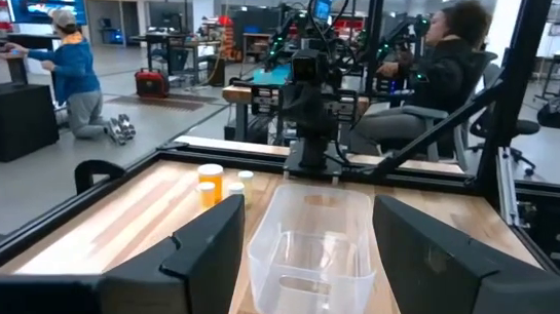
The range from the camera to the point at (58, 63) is 3.04 m.
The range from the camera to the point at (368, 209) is 0.64 m.
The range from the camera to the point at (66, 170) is 2.78 m.
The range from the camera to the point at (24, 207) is 2.22 m.
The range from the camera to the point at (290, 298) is 0.38 m.
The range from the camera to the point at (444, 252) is 0.07 m.
